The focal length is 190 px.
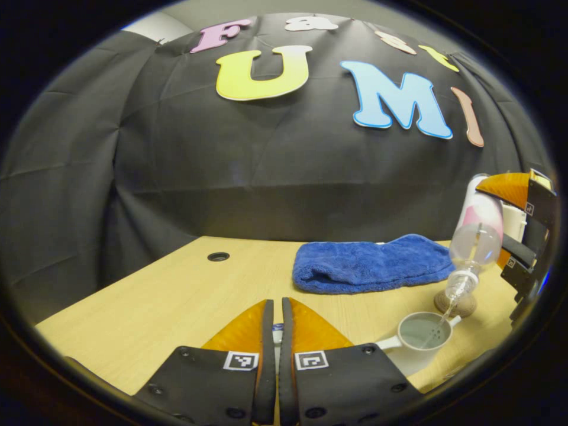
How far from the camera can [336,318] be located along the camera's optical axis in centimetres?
23.0

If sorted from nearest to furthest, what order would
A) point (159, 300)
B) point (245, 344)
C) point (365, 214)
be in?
point (245, 344) → point (159, 300) → point (365, 214)

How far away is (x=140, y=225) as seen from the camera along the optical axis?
568 millimetres

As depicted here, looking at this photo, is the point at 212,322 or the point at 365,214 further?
the point at 365,214

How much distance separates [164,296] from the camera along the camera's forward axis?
0.254m

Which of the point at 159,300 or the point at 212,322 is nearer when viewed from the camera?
the point at 212,322

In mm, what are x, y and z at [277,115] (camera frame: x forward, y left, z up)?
(507, 18, 336)

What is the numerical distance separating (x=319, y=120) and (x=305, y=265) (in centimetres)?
45.5

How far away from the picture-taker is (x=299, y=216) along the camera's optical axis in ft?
1.823

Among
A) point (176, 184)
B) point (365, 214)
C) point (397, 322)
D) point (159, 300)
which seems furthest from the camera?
point (176, 184)

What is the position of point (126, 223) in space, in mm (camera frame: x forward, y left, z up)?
(557, 616, -40)

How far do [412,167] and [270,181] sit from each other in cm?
44.1

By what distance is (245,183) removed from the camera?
0.555m

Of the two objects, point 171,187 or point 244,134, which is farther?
point 171,187

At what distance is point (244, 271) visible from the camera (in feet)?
1.266

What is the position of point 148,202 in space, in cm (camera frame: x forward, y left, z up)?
(57.9, 50.7, 4.9)

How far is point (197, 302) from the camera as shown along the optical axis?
255 mm

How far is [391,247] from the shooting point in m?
0.405

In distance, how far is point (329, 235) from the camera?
55.7cm

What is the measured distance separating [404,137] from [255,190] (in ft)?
1.659

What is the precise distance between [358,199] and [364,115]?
295 mm

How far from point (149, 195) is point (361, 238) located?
753 mm

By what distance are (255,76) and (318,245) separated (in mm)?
637
